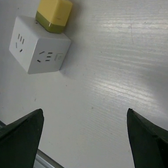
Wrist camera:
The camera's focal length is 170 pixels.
The yellow plug located at column 54, row 10 is on the left or the right of the end effector?
1: left
2: right
1
In the approach direction, what's the distance between the fingertips and the yellow plug located at column 54, row 10?
1: 5.5 inches
2: 2.5 inches
3: 12.0 inches
1
